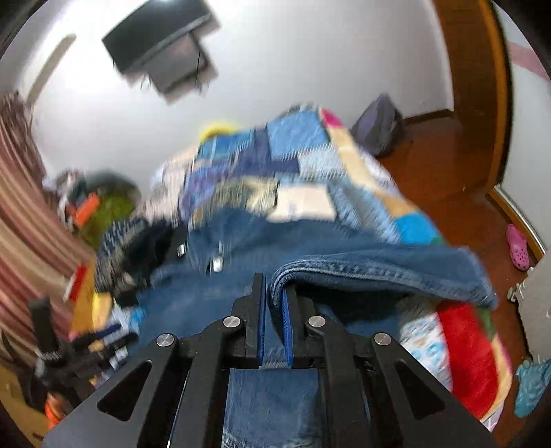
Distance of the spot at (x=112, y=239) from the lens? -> Roughly 0.485 metres.
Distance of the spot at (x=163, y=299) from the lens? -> Roughly 0.367 metres.
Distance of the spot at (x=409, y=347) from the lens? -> Roughly 0.147 metres.
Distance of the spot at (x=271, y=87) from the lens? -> Roughly 1.200 metres.
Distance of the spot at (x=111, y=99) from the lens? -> Roughly 1.032 metres.
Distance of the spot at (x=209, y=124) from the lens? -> Roughly 1.342 metres.
